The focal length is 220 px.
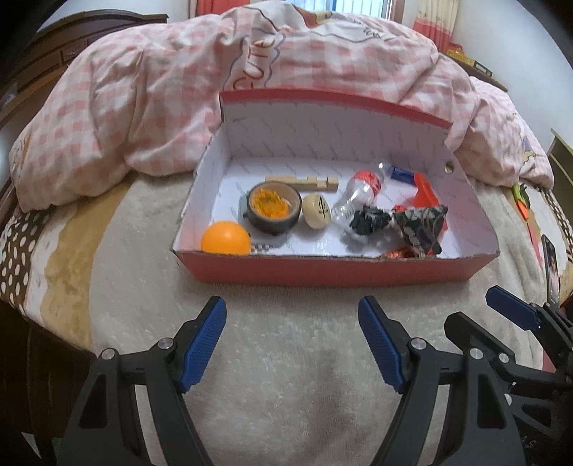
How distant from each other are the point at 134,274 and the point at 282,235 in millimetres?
146

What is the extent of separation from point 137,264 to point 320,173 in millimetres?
218

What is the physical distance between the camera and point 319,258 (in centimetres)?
13.0

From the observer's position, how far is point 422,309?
16.3 centimetres

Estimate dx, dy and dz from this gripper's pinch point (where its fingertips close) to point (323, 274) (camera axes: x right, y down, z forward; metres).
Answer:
(0.023, -0.011, 0.019)

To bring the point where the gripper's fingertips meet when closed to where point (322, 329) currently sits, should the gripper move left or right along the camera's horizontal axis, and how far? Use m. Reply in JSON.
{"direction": "right", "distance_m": 0.024}

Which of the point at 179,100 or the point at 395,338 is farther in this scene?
the point at 179,100

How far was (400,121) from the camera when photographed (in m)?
0.202

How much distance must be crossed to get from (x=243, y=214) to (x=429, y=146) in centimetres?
24.4

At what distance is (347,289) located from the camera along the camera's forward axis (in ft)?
0.568

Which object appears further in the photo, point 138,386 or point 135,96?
point 135,96

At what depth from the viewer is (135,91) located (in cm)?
17.5

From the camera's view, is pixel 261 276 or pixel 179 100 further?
pixel 179 100

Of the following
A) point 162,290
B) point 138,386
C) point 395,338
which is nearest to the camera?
point 395,338

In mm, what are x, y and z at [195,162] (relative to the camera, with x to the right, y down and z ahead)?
(-110, -89, 225)

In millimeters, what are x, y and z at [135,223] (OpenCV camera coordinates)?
(-172, -19, 200)

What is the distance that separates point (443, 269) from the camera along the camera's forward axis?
0.148 meters

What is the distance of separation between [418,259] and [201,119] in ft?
0.879

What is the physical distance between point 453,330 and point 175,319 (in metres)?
0.198

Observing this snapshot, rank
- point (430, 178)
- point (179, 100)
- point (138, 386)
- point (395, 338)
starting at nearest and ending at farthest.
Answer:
point (395, 338), point (138, 386), point (179, 100), point (430, 178)

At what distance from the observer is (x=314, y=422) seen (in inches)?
4.53

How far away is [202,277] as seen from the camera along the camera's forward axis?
16.1cm

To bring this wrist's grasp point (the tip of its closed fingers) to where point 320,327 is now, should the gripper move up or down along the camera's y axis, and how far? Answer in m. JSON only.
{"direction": "down", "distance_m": 0.031}

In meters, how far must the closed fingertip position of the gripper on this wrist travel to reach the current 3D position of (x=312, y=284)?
0.041

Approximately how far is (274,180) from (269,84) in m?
0.128

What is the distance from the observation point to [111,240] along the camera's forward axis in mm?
176

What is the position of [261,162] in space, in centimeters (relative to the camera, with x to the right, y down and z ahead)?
(-3.5, -9.4, 25.0)
